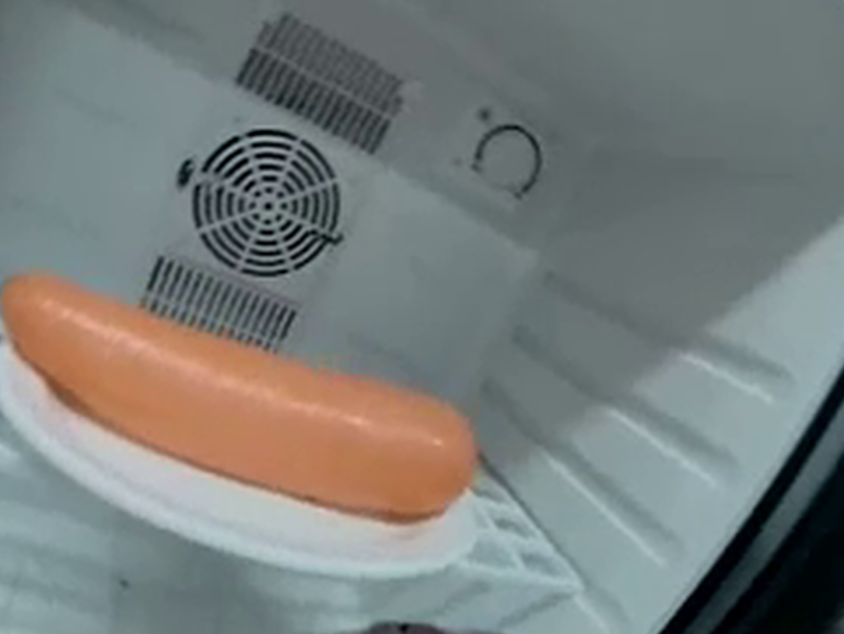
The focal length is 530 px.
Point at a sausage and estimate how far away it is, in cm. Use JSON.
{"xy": [204, 401], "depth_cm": 15.1}
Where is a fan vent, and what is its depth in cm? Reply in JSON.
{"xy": [299, 71], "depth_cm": 26.5}
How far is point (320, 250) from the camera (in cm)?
30.2
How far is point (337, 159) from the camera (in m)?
0.288
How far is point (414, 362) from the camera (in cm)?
34.8
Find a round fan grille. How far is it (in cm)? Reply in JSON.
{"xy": [267, 194], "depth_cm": 27.8}
